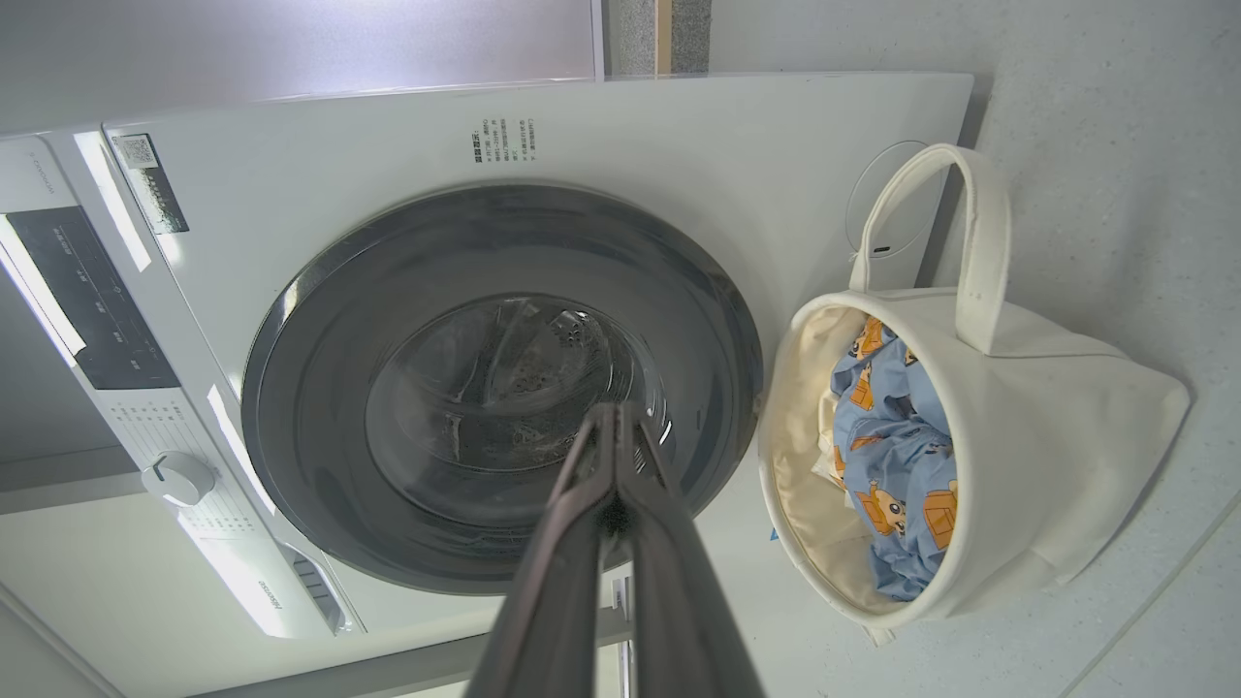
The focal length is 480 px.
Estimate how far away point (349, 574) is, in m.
0.544
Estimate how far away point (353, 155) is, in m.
0.348
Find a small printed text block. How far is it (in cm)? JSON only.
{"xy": [505, 140], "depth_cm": 36.0}
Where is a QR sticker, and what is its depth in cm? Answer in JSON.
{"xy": [149, 184], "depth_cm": 33.8}
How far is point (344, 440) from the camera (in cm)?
42.9
